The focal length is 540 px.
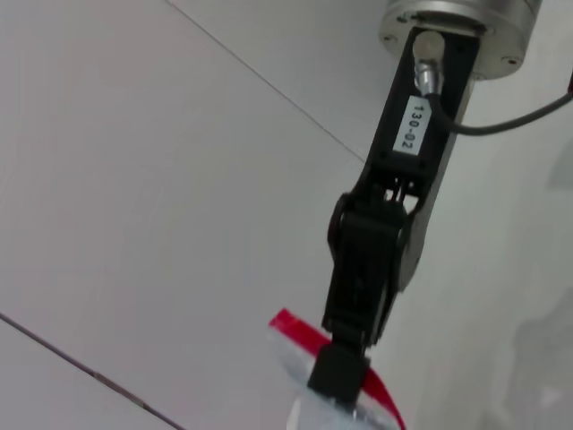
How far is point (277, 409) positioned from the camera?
1.568 ft

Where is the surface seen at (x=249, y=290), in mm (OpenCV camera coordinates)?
(-29, 68, 503)

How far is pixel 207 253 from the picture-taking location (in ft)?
1.606

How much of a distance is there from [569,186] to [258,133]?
0.308 metres

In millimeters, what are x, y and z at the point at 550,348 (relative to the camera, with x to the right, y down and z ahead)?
(155, 75, 316)

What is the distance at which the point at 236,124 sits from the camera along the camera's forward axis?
562 mm

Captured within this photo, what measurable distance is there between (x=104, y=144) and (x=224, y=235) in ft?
0.432

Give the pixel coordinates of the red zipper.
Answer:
(295,331)

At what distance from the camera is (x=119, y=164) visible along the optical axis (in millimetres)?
468

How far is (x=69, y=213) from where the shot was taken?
0.426m

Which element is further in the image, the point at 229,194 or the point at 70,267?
the point at 229,194

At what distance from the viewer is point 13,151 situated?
1.365 feet

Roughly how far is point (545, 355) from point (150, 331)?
0.282 meters

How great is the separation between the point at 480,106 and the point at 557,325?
0.268 meters

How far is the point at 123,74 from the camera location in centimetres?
50.1

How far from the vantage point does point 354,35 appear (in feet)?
2.353

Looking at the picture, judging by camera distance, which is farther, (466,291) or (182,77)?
(182,77)

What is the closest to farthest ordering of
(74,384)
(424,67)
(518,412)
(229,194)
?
(424,67) < (518,412) < (74,384) < (229,194)
